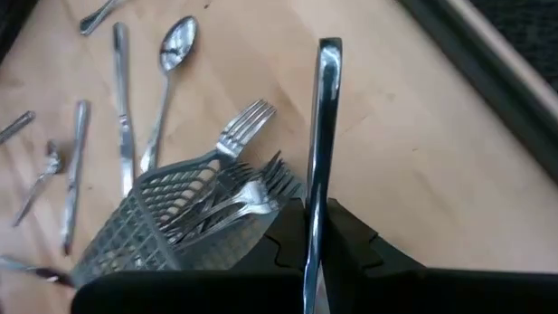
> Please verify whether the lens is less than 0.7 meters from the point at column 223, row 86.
Yes
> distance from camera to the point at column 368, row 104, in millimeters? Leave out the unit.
227
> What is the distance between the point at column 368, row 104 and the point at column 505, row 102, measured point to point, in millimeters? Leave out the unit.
87
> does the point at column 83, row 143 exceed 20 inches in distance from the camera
No
